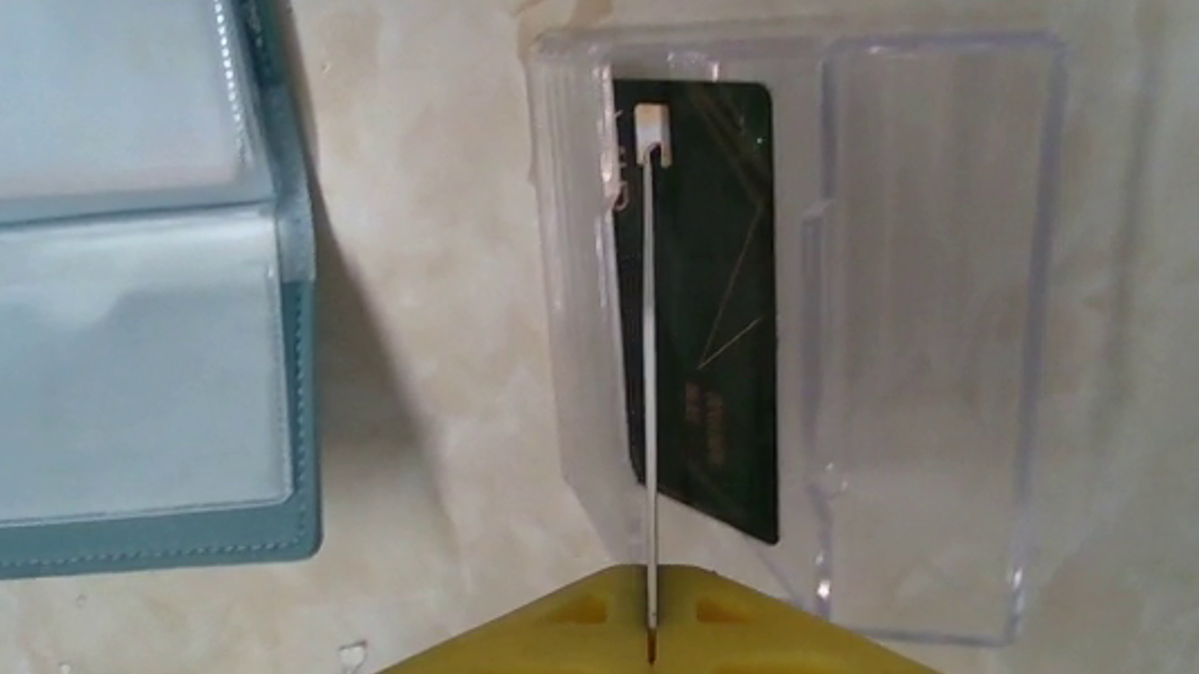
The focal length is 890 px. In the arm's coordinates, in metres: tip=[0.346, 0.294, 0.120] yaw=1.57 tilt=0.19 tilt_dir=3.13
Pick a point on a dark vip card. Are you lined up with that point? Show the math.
Dark vip card: at (718, 372)
Where the gripper would land: (651, 373)
Offset right in the picture ≈ 0.012 m
Offset up in the picture ≈ 0.002 m
Picture right, in the arm's axes = (cos(yaw), sin(yaw)) = (cos(1.57), sin(1.57)) = (0.001, 1.000)
Picture up, in the arm's axes = (-sin(yaw), cos(yaw)) = (-1.000, 0.001)
Move = offset right · picture right + offset up · picture up = 0.012 · (0.001, 1.000) + 0.002 · (-1.000, 0.001) = (-0.002, 0.012) m
Target = tip + move = (0.346, 0.294) + (-0.002, 0.012) = (0.344, 0.306) m
Length of the move = √((-0.002)² + 0.012²) = 0.012 m
Lined up (within 0.02 m)? 0.012 < 0.02, so yes
